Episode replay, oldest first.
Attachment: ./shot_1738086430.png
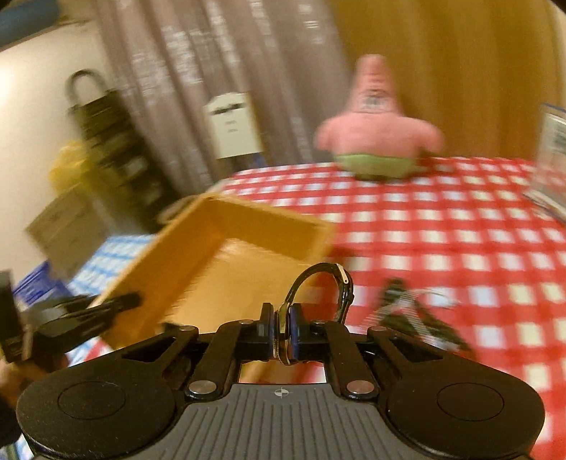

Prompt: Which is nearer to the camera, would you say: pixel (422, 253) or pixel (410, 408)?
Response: Pixel (410, 408).

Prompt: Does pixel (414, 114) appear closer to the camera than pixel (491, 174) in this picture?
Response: No.

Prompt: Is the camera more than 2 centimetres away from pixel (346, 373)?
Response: Yes.

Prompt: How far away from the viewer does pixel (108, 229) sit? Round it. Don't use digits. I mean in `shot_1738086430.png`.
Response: One hundred forty-five centimetres.

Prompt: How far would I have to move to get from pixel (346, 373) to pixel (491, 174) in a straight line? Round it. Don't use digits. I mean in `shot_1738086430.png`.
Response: Fifty-five centimetres.

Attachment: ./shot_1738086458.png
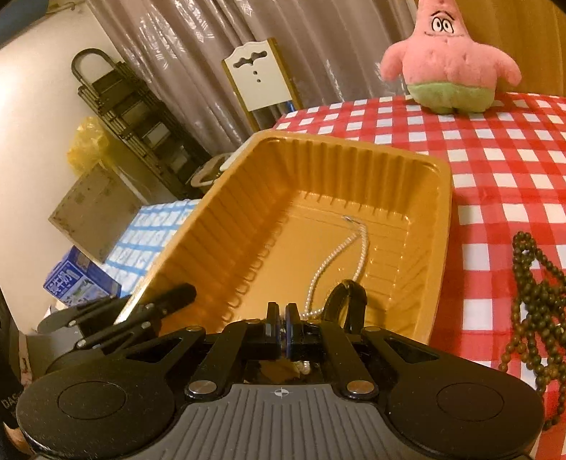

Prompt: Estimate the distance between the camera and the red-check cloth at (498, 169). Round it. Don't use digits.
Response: Twenty-four centimetres.

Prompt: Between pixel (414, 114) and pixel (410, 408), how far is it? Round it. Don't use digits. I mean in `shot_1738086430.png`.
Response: Fifty-seven centimetres.

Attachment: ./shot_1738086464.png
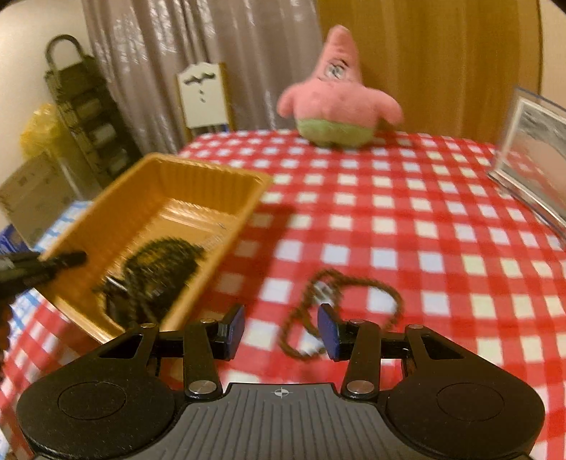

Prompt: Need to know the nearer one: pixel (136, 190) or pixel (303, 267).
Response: Pixel (303, 267).

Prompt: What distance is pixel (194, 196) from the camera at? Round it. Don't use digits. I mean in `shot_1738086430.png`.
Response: Two hundred seven centimetres.

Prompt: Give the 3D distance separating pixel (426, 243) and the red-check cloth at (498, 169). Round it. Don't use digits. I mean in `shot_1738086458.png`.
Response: Eighteen centimetres.

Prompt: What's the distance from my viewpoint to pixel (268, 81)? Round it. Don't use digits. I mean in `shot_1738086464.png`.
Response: One hundred thirty-two centimetres.

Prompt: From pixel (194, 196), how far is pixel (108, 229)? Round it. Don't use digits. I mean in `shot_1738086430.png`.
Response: Seventy-eight centimetres.

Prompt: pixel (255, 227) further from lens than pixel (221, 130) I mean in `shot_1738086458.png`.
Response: No.

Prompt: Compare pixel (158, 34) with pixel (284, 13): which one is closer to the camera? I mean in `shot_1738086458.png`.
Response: Pixel (284, 13).

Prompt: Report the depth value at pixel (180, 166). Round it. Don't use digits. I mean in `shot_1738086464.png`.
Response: Thirty-six centimetres.

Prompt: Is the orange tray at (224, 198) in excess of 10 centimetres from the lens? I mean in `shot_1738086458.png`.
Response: Yes.

